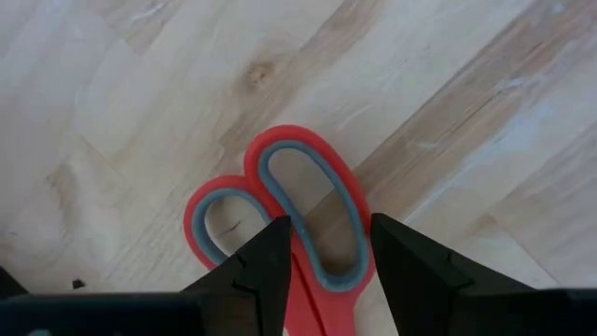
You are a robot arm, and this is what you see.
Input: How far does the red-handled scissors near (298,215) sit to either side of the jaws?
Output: Left by 0.4 in
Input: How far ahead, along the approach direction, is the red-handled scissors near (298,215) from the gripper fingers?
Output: 0.6 in
